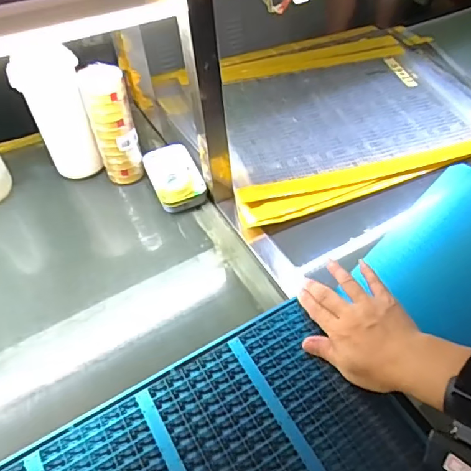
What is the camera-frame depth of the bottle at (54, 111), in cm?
63.6
